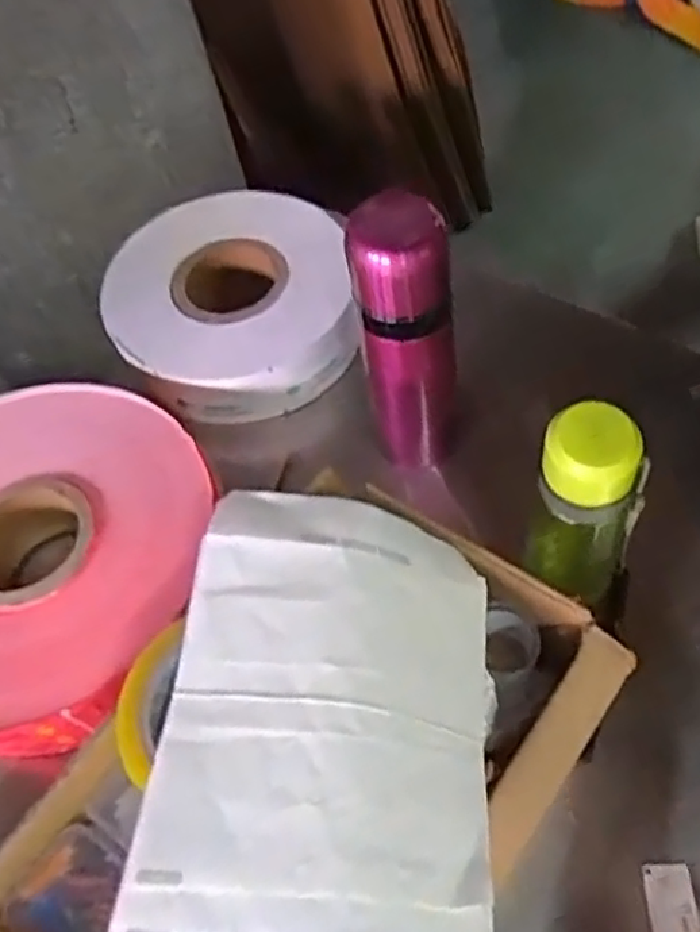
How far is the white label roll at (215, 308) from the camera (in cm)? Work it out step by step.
Endpoints: (100, 306), (356, 306)
True span: about 21.7 cm
Span in pixels = 356 - 100 = 256 px
Focal length: about 820 px
Depth = focal length * true span / span in pixels = 820 * 21.7 / 256 = 69.5 cm
